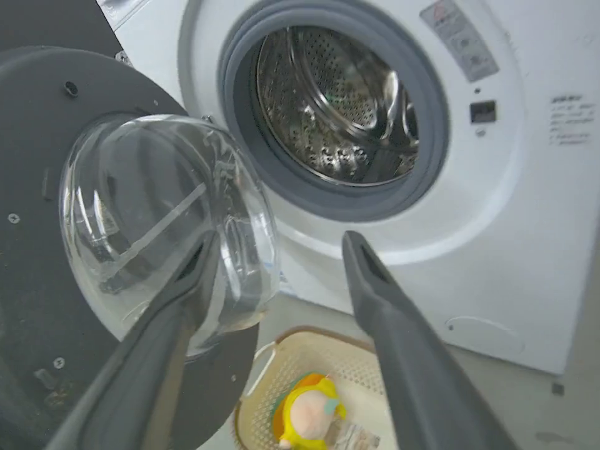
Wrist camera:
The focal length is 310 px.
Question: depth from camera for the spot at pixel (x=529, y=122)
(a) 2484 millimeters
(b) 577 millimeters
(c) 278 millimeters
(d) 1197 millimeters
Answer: c

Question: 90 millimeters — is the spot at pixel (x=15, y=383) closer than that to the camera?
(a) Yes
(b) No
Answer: b

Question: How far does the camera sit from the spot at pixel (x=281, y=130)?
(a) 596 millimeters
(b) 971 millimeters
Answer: a

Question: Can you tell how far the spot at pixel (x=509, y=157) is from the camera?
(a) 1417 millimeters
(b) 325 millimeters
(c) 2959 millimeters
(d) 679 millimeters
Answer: b

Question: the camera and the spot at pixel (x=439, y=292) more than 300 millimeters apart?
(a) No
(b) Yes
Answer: b

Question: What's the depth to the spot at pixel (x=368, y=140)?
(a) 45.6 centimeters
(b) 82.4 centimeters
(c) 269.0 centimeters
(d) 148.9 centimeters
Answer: b

